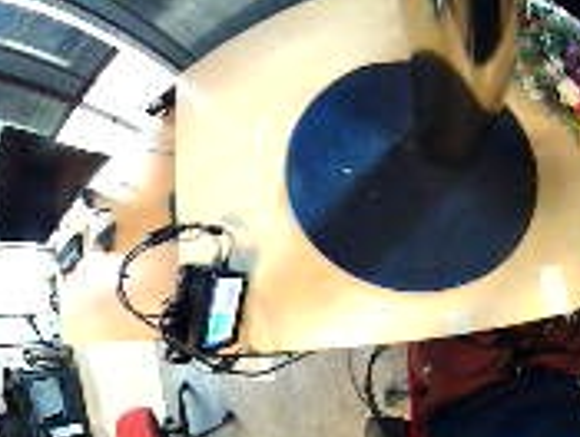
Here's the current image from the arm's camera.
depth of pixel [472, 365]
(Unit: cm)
45.9cm
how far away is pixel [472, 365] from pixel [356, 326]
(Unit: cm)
38.8cm
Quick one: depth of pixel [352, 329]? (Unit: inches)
14.0in
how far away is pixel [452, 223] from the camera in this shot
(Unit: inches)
12.8in
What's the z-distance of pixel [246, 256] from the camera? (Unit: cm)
47.6cm
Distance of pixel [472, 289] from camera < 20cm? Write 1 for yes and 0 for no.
0
